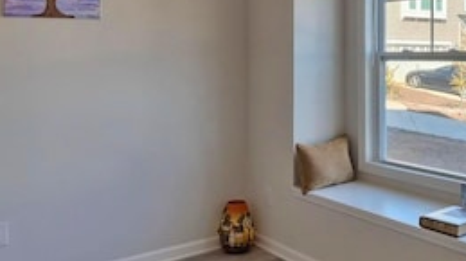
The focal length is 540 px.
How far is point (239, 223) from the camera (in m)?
3.678
